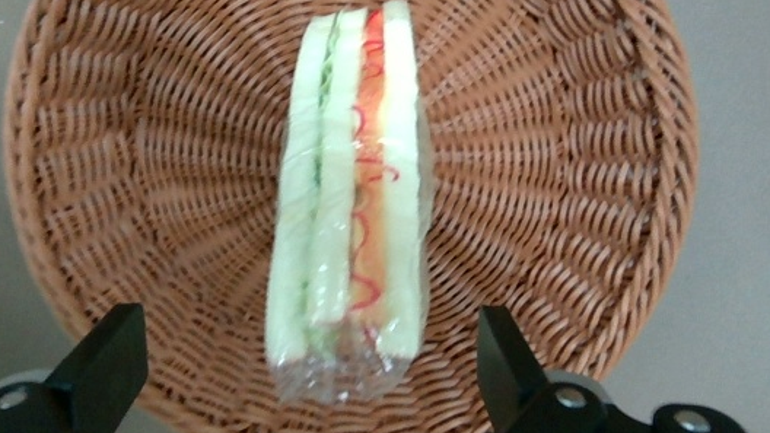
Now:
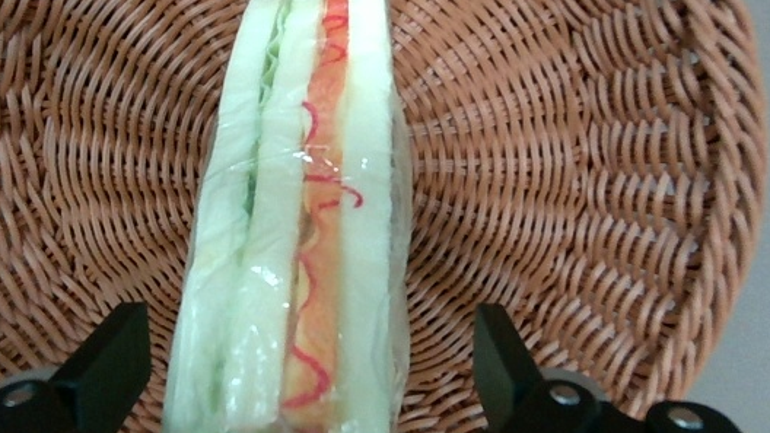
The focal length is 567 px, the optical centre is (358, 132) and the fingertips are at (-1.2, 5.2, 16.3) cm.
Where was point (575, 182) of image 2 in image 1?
[558, 171]
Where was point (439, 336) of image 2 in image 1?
[450, 294]
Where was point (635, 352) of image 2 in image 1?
[602, 301]
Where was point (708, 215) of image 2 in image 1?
[655, 193]
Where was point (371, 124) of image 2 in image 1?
[403, 122]
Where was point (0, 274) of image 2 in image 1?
[105, 241]
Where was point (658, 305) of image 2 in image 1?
[620, 264]
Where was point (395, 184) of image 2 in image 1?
[422, 165]
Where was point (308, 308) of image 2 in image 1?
[363, 247]
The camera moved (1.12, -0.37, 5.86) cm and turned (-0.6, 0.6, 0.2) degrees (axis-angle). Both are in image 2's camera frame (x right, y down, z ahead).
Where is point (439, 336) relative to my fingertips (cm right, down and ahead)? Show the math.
In image 1: (450, 294)
Lens distortion: small
Corrected for the turn = (450, 294) rotated by (0.6, -0.6, -0.2) degrees = (444, 287)
Parallax in y = 287 - 336 = -49 px
Pixels from centre = 287 - 132 = 155 px
Depth = (focal length * move down - pixels from centre * move ahead) / parallax = (567 * (-0.37) - 155 * 5.86) / (-49) = (-209.79 - 908.3) / (-49) = -1118.09 / (-49) = 22.8 cm
Right of the camera = (x - centre x) * depth / focal length = (439 - 358) * 22.8 / 567 = 3.3 cm
Down from the camera = (y - centre y) * depth / focal length = (336 - 132) * 22.8 / 567 = 8.2 cm
Offset = (right, down, depth) - fingertips = (3.3, 8.2, 22.8) - (-1.2, 5.2, 16.3) = (4.5, 3.0, 6.5) cm
Would the fingertips close on that exact spot? no
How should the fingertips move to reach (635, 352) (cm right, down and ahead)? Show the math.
In image 1: (602, 301)
Lens distortion: small
Corrected for the turn = (602, 301) rotated by (0.6, -0.6, -0.2) degrees = (595, 293)
Parallax in y = 293 - 352 = -59 px
Pixels from centre = 293 - 132 = 161 px
Depth = (focal length * move down - pixels from centre * move ahead) / parallax = (567 * (-0.37) - 161 * 5.86) / (-59) = (-209.79 - 943.46) / (-59) = -1153.25 / (-59) = 19.5 cm
Right of the camera = (x - centre x) * depth / focal length = (635 - 358) * 19.5 / 567 = 9.5 cm
Down from the camera = (y - centre y) * depth / focal length = (352 - 132) * 19.5 / 567 = 7.6 cm
Offset = (right, down, depth) - fingertips = (9.5, 7.6, 19.5) - (-1.2, 5.2, 16.3) = (10.7, 2.4, 3.2) cm
Would the fingertips close on that exact spot? no
